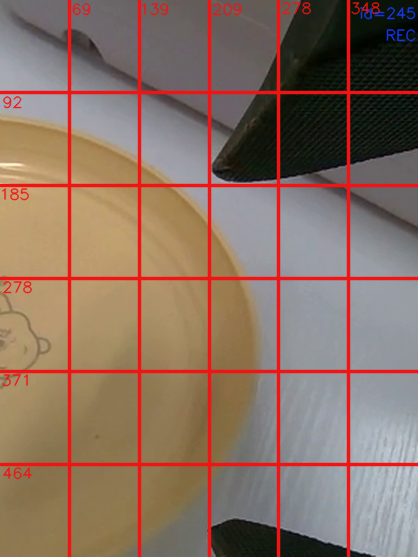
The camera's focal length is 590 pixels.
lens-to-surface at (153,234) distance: 27.0 cm.
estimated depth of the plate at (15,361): 21.7 cm.
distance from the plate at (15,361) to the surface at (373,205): 21.7 cm.
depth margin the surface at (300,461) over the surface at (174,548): 3.5 cm.
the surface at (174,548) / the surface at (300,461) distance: 6.2 cm.
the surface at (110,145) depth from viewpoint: 26.6 cm.
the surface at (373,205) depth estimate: 34.0 cm.
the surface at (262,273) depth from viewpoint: 28.5 cm.
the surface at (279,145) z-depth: 12.2 cm.
